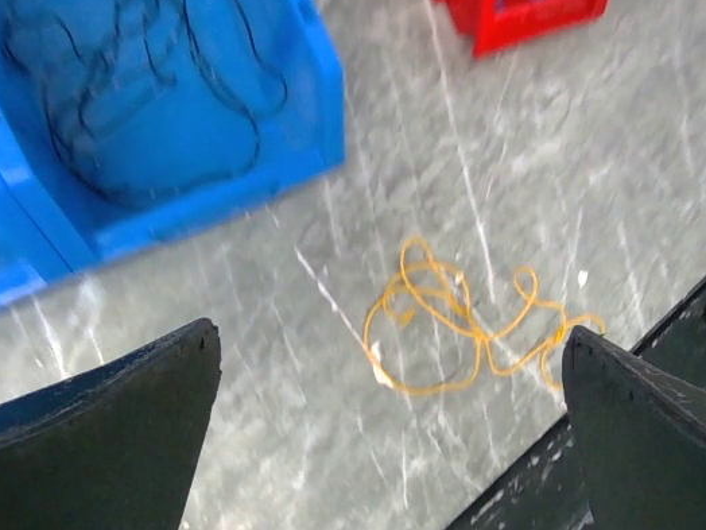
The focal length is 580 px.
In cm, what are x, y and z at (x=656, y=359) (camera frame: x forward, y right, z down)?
(45.1, 24.8, 7.7)

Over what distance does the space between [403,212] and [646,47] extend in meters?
0.270

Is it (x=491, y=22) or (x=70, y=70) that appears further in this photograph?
(x=491, y=22)

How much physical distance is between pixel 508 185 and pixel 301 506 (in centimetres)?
26.6

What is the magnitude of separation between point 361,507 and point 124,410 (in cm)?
31.4

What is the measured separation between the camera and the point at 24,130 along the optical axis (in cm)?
28.0

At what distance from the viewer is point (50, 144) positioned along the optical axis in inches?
13.35

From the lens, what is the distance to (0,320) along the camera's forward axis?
0.340m

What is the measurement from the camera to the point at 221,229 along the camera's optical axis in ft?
1.225

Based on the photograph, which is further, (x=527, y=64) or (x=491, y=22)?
(x=527, y=64)

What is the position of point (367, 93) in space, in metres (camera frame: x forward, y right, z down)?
(0.404, 0.011, -0.118)

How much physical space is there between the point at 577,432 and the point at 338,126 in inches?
8.79

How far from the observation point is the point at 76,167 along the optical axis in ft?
1.148

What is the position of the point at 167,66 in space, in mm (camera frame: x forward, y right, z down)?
(368, -112, -121)

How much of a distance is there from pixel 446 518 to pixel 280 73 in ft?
1.015

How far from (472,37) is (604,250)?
0.639ft

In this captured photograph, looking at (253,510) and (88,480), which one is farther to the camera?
(253,510)

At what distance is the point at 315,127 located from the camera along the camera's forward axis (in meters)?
0.320

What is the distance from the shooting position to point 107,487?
0.322 feet

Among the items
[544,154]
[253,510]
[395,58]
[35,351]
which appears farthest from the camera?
[544,154]

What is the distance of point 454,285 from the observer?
41.1 cm

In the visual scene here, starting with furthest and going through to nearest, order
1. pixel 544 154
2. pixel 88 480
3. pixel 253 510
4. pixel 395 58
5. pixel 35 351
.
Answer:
pixel 544 154
pixel 395 58
pixel 253 510
pixel 35 351
pixel 88 480

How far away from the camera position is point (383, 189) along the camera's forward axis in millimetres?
402
